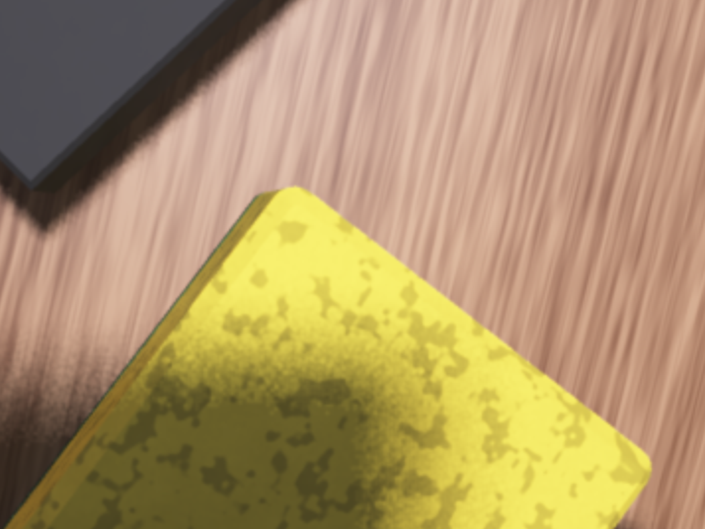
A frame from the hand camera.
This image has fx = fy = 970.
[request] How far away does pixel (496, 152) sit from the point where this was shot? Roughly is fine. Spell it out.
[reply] fifteen centimetres
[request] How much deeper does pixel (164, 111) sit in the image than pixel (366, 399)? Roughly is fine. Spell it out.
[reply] three centimetres
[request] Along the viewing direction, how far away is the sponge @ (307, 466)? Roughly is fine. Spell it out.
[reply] eleven centimetres
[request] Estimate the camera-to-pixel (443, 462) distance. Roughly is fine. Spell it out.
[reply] eleven centimetres
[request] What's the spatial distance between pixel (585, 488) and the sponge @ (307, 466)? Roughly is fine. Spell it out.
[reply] three centimetres
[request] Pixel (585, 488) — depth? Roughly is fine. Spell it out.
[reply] twelve centimetres
